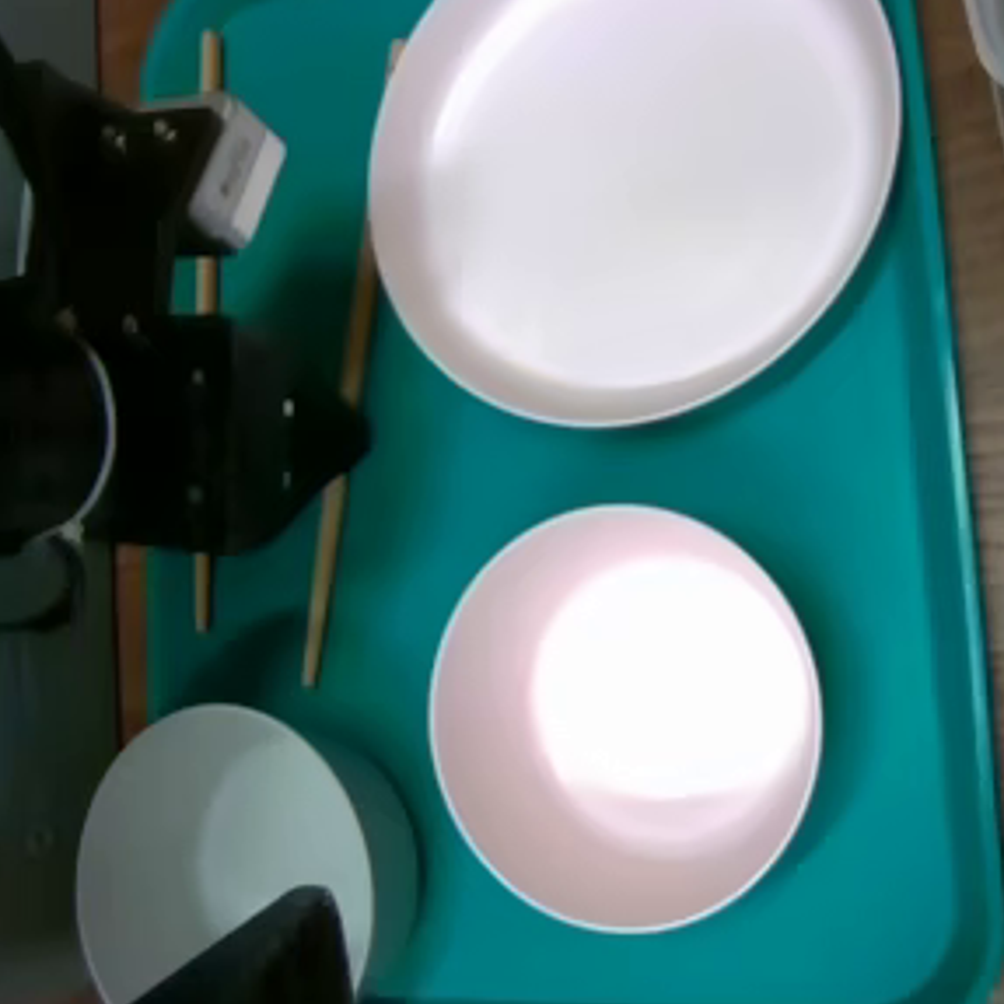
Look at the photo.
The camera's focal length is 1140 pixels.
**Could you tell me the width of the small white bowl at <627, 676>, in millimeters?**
117

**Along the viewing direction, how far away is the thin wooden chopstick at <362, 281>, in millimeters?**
420

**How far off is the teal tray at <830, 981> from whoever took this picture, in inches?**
13.4

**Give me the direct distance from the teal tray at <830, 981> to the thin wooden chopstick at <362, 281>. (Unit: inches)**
11.5

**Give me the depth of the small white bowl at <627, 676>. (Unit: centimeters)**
35.8

